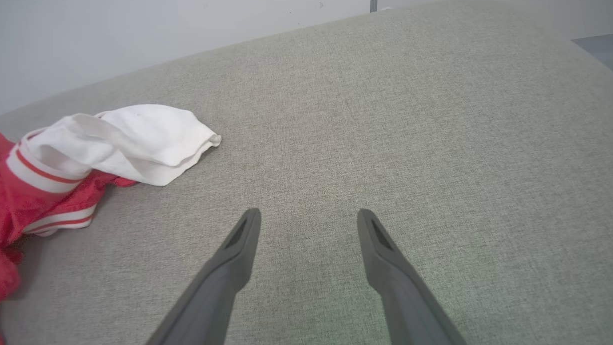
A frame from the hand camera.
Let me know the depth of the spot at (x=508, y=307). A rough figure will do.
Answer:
Depth: 13 cm.
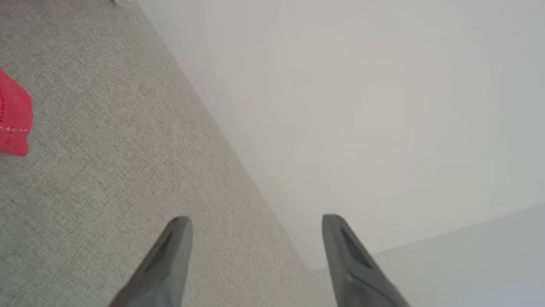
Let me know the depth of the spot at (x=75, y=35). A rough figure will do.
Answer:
Depth: 24 cm.
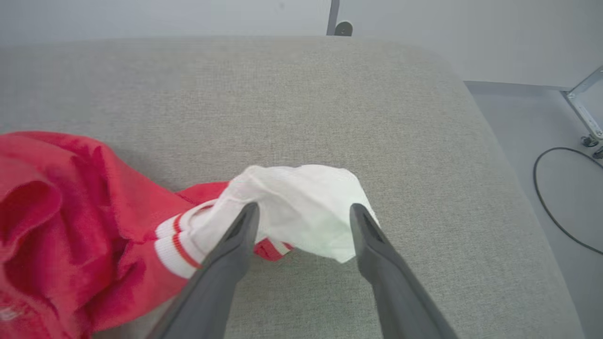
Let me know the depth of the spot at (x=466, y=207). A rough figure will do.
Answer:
Depth: 23 cm.
